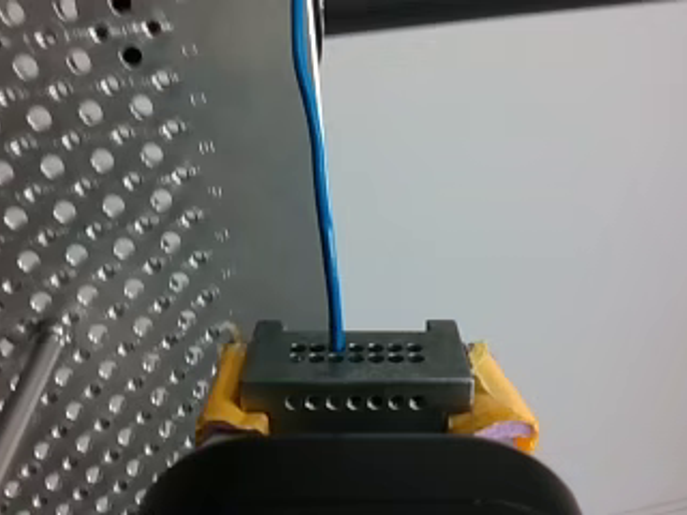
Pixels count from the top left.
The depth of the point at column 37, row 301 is 291 millimetres.
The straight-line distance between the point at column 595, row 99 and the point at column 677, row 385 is 638 millimetres.
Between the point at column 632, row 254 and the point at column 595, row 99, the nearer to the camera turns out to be the point at column 595, row 99.
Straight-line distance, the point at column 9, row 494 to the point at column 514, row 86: 786 millimetres.
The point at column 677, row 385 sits 1276 millimetres from the camera.
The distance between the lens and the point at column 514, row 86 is 898 millimetres.
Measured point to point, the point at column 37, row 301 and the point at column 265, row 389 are 217 millimetres apart.
